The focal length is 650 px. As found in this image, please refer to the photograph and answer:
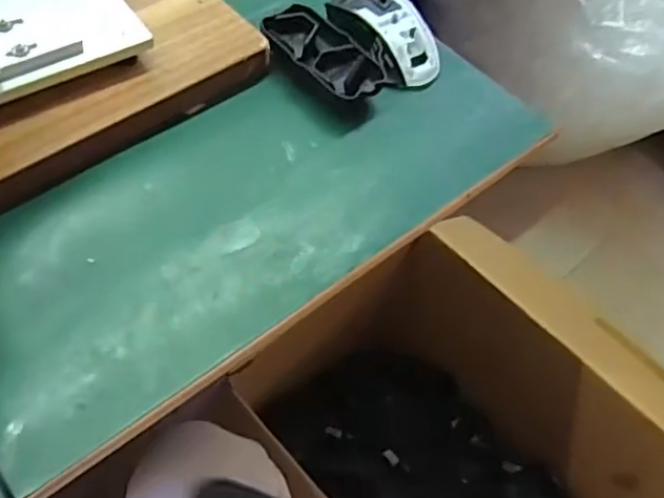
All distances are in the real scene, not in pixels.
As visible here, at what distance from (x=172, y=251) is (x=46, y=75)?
0.519ft

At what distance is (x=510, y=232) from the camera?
57.42 inches

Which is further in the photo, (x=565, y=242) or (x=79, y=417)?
(x=565, y=242)

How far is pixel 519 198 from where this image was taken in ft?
4.718

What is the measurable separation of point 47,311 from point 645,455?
0.782 meters

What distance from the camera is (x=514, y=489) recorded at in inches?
38.58

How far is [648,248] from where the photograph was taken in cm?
169.8

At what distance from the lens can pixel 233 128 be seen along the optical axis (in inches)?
19.42

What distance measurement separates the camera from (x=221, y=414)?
724 mm

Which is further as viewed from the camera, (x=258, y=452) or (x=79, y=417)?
(x=258, y=452)

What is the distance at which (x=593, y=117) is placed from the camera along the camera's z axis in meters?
1.146

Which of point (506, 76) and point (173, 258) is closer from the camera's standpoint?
point (173, 258)

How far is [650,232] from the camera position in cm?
168.7

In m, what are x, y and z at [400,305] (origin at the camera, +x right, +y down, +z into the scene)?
(0.102, 0.089, 1.048)

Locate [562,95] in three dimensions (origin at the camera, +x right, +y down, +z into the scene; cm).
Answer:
(37.0, -25.3, 111.9)

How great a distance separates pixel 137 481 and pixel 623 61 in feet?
3.048

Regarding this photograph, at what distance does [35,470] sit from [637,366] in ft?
2.688

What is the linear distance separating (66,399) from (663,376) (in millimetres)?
839

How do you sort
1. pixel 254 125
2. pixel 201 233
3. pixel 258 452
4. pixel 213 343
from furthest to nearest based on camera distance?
pixel 258 452, pixel 254 125, pixel 201 233, pixel 213 343

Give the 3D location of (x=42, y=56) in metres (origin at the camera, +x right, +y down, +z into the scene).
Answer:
(-0.205, -0.136, 0.430)

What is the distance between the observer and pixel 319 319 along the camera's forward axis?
93.5 cm

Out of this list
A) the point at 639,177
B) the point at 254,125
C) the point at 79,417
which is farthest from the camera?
the point at 639,177

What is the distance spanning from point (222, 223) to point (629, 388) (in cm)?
65.5
